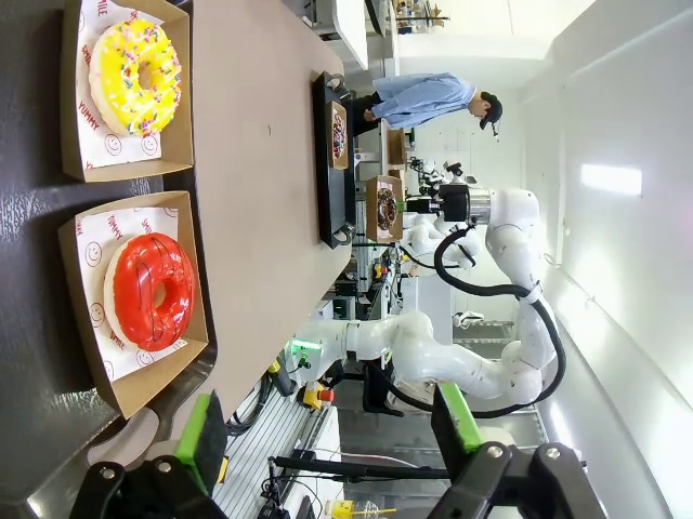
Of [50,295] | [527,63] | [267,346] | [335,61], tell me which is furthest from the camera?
[527,63]

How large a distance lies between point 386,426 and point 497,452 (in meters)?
4.66

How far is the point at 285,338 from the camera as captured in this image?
65.8 centimetres

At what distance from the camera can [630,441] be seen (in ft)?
6.75

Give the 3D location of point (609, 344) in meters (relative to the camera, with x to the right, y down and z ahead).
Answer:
(2.184, 0.629, 2.623)

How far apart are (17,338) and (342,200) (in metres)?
0.85

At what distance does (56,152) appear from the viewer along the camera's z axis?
0.21m

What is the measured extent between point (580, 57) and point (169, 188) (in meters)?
4.07

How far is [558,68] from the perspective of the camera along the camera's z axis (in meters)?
3.48

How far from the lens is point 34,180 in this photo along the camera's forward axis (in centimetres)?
19.2

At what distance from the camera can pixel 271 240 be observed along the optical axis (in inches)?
23.66

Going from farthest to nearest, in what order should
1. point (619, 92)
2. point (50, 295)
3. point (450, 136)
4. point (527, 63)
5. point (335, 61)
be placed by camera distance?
point (450, 136) → point (527, 63) → point (619, 92) → point (335, 61) → point (50, 295)

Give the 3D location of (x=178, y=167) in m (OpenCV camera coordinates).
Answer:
(-0.137, -0.085, 0.307)

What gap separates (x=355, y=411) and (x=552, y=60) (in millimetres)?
4743

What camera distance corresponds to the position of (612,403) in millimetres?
2435

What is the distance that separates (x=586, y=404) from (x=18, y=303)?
3.86 m

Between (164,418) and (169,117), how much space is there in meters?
0.26

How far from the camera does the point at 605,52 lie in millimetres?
2408

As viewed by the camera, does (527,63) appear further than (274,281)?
Yes

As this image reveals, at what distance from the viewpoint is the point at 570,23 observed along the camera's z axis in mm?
3080

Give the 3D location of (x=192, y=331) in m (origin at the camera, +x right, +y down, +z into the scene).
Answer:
(-0.137, 0.060, 0.344)

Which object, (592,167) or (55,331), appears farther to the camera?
(592,167)

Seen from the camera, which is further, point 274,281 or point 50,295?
point 274,281
